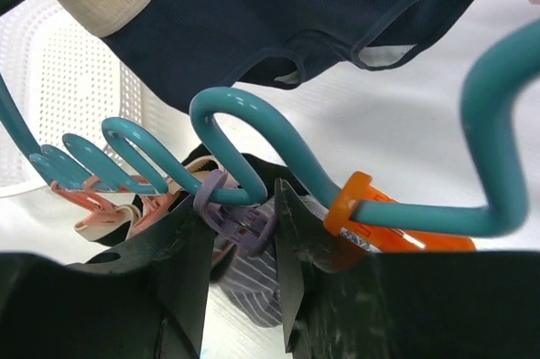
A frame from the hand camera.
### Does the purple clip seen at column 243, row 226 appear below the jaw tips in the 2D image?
yes

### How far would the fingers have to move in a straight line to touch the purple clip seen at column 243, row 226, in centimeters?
2.0 centimeters

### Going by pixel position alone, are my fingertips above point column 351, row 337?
yes

